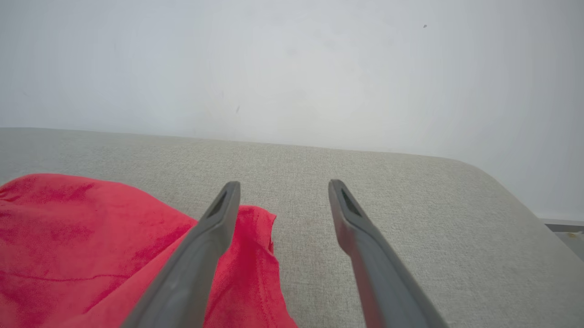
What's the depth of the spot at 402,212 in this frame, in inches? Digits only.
10.4
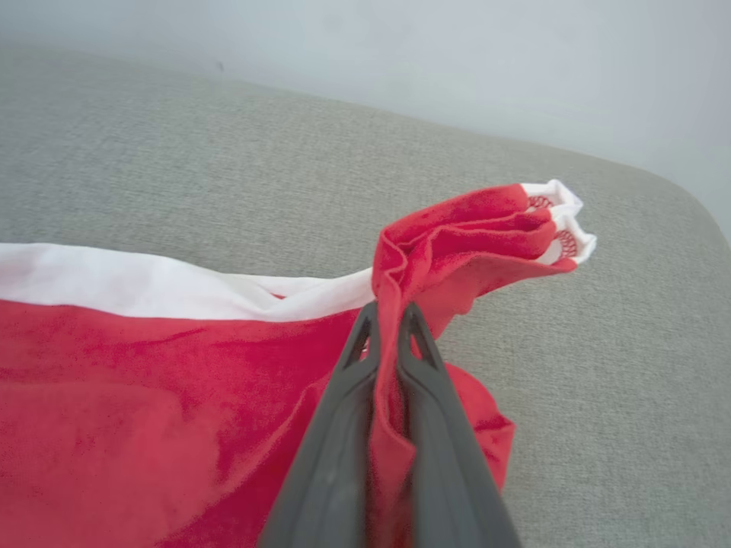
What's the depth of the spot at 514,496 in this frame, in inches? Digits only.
6.2
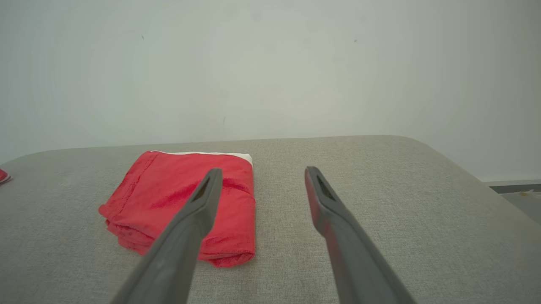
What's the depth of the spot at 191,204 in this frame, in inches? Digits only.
3.4
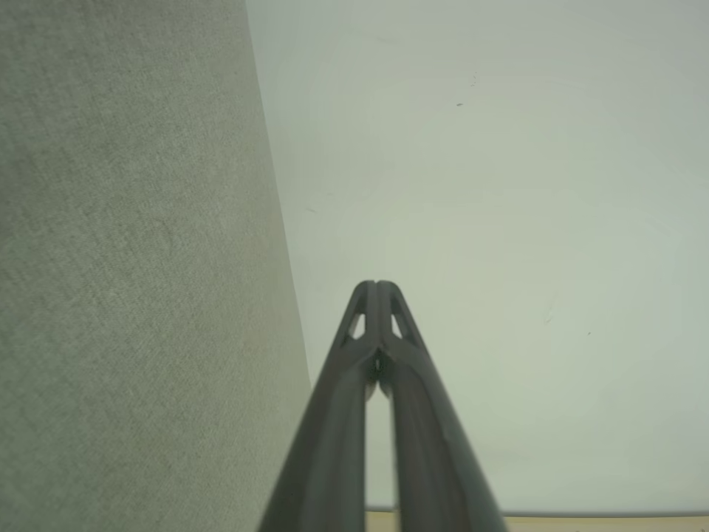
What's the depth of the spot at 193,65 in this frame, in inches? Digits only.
8.9
